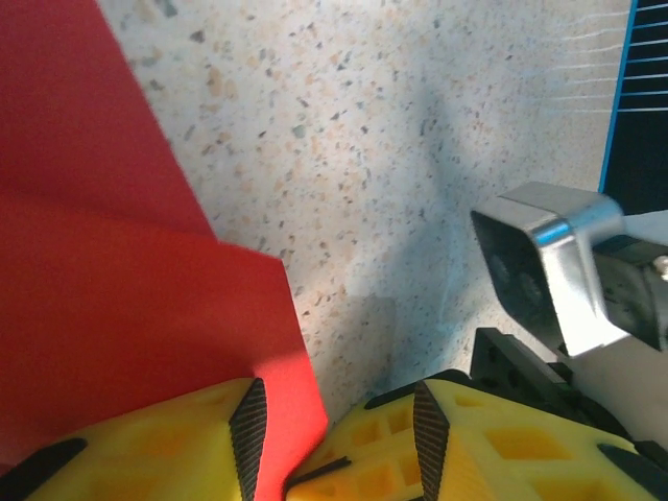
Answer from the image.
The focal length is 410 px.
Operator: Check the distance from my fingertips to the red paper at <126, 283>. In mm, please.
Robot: 53 mm
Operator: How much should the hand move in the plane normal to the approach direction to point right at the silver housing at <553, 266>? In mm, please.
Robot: right by 52 mm, up by 24 mm
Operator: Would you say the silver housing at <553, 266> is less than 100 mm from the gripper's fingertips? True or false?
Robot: true
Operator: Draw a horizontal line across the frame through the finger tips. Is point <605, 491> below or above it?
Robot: below
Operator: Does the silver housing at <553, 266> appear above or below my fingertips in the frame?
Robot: above
